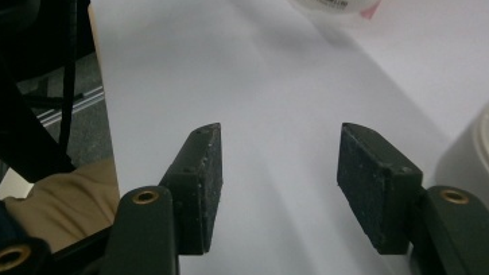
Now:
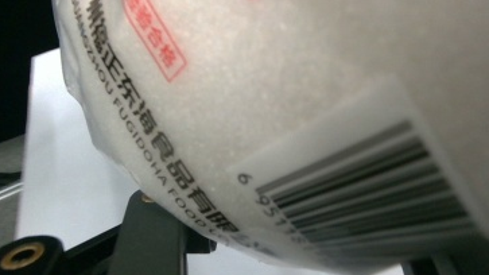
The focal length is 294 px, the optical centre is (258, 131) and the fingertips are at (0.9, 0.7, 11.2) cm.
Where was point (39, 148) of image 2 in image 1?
[111, 60]
